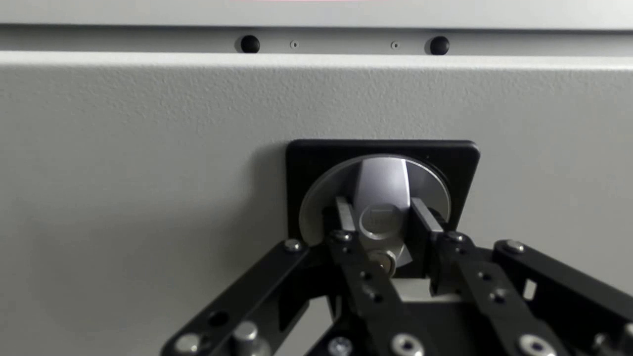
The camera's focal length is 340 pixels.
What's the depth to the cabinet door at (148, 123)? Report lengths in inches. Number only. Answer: 6.4
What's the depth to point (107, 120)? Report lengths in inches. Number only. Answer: 6.3
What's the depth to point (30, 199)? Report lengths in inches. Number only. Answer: 7.0
